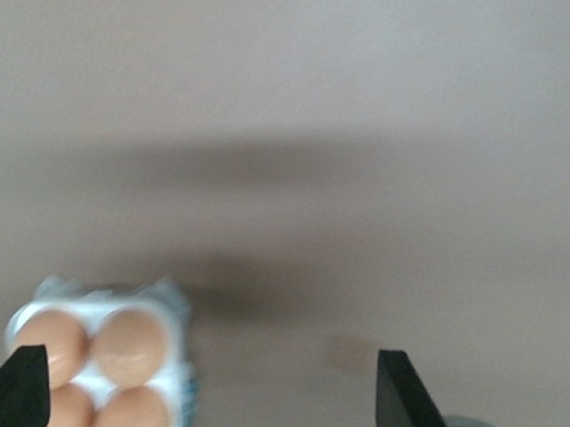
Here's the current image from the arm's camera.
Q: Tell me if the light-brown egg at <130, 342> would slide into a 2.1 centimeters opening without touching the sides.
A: No
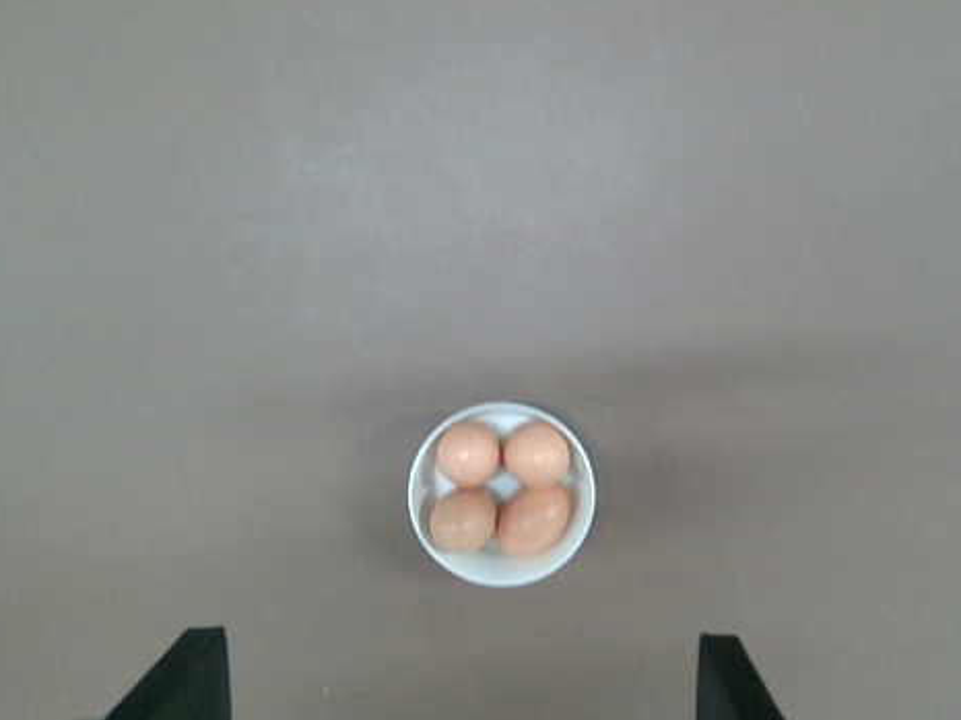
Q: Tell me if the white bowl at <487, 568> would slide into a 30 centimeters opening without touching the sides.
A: Yes
